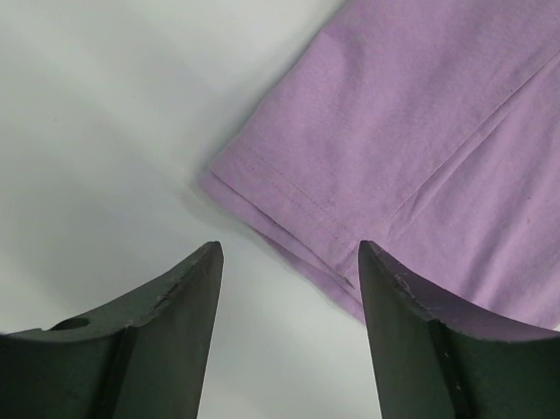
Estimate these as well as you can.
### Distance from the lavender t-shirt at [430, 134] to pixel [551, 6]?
about 82 millimetres

